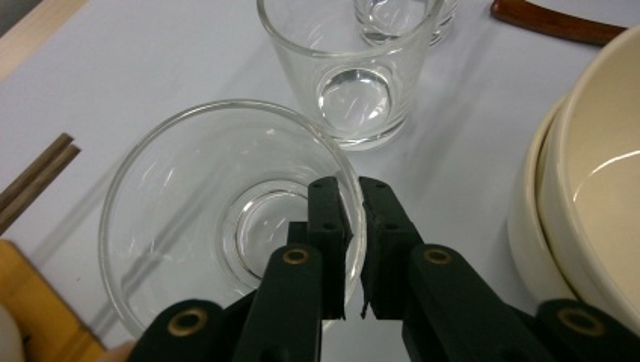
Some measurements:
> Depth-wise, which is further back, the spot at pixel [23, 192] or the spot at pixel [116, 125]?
spot at pixel [116, 125]
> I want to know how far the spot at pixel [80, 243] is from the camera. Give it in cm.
19.7
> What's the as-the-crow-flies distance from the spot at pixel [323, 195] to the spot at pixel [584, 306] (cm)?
6.6
